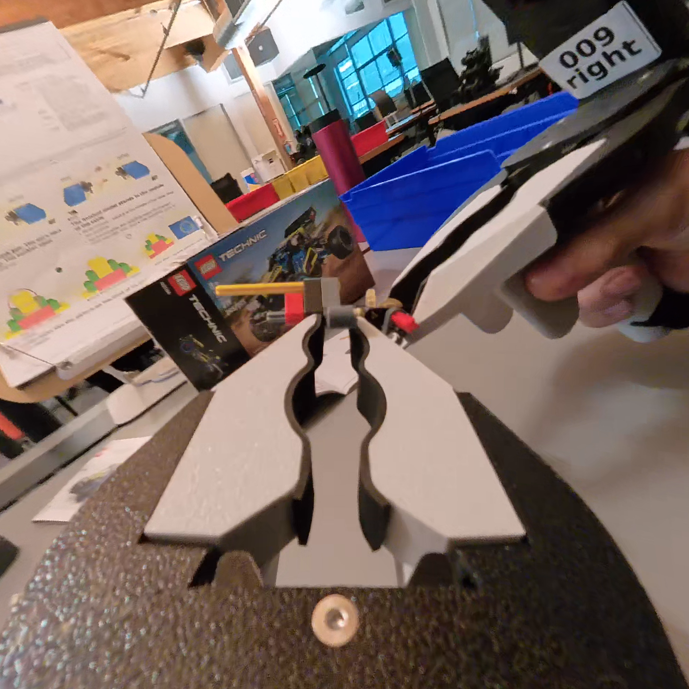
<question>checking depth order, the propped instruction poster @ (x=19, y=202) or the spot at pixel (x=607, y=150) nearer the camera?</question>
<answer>The spot at pixel (x=607, y=150).</answer>
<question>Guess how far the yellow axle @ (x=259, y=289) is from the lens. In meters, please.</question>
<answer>About 0.171 meters.</answer>
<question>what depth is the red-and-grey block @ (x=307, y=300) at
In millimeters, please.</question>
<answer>About 167 millimeters.</answer>
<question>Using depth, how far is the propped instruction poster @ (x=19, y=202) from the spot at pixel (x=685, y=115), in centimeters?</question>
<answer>About 59.4 centimeters.</answer>
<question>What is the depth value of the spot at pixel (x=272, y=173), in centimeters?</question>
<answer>About 229.5 centimeters.</answer>
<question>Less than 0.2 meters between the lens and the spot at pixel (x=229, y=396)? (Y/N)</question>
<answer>Y.</answer>
